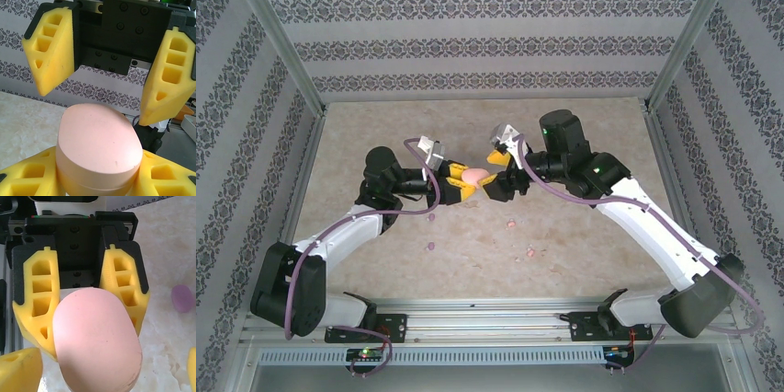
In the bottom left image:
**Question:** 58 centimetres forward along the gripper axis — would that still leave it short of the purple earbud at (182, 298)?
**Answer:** No

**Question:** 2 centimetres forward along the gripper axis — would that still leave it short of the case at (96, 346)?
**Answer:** No

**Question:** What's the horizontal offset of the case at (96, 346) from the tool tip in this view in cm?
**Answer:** Left: 0.9 centimetres

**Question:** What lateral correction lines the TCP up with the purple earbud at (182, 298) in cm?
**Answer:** Right: 14.3 centimetres

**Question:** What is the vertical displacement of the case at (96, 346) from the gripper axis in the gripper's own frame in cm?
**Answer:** Up: 0.1 centimetres

